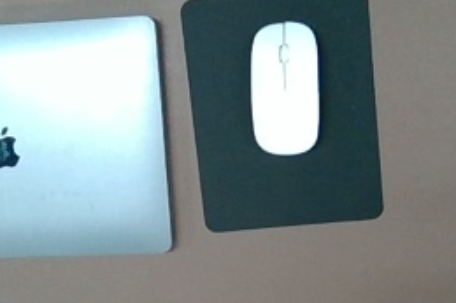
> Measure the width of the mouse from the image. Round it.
Approximately 6 cm.
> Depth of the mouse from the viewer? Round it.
Approximately 59 cm.
